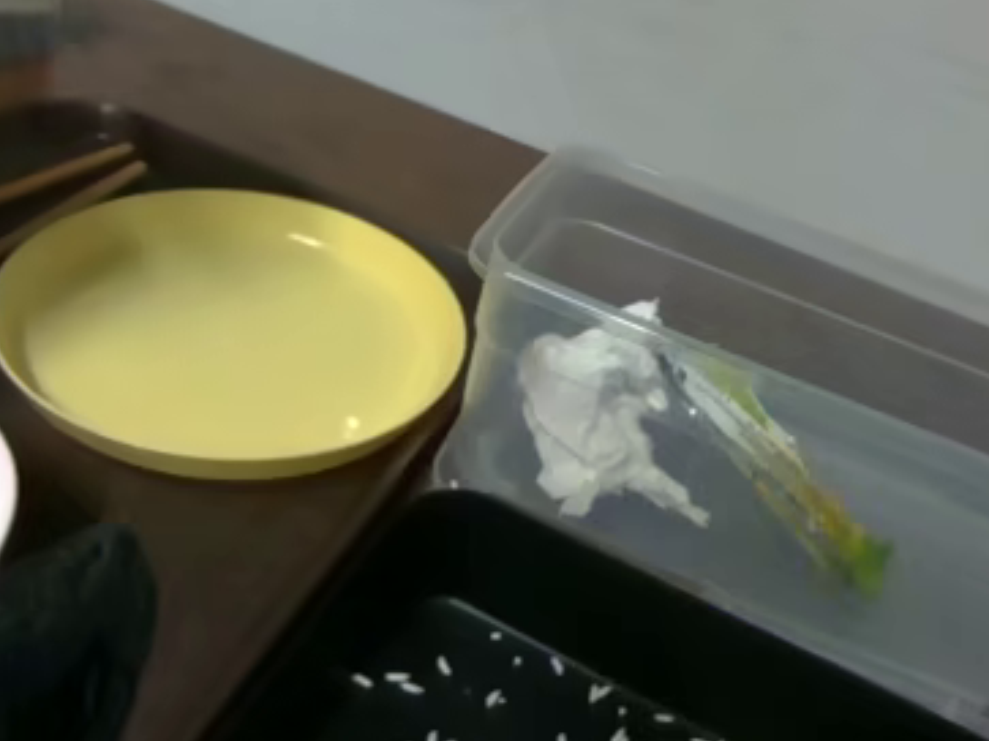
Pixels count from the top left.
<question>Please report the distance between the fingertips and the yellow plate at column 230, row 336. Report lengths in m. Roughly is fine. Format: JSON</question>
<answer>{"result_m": 0.31}</answer>
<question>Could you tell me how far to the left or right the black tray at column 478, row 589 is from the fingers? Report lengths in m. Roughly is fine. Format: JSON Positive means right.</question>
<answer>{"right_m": -0.03}</answer>
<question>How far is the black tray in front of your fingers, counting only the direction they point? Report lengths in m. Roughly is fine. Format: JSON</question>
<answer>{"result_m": 0.15}</answer>
